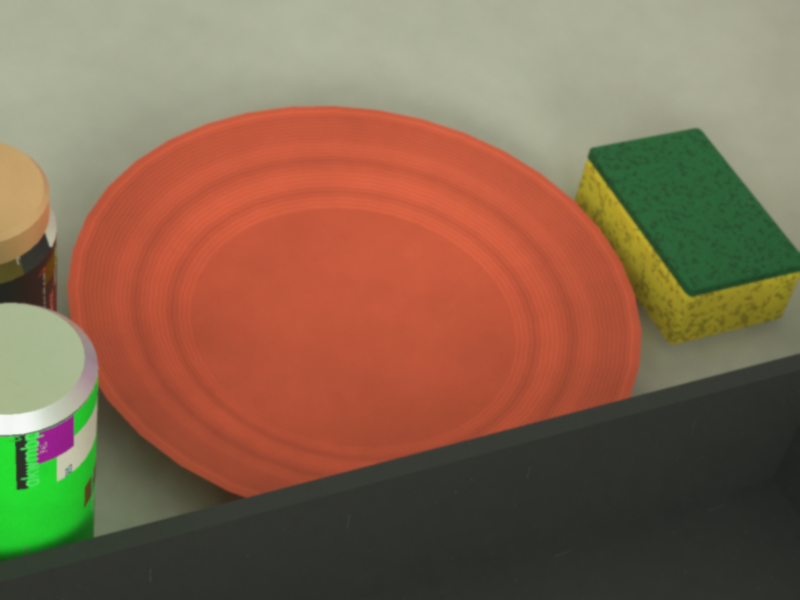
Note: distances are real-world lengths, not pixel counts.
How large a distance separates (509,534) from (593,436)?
55mm

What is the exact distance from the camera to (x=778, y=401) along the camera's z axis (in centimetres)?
64.4

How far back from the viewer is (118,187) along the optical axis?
726mm

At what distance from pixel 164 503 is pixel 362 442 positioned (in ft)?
0.273

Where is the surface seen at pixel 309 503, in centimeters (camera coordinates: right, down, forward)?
(-3.0, 6.8, 55.8)

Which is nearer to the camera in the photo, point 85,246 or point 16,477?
point 16,477

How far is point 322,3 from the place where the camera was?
876 millimetres

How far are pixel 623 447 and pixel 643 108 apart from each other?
0.283 metres

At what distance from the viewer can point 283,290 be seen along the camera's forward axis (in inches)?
28.41

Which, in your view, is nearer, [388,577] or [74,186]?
[388,577]

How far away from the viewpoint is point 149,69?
2.684ft

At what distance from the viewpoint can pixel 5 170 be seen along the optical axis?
60.4 centimetres

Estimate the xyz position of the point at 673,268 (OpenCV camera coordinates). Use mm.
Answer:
(117, -14, 720)

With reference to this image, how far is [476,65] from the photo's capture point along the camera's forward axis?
33.80 inches

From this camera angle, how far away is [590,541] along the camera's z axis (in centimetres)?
65.3

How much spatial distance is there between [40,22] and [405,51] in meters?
0.183

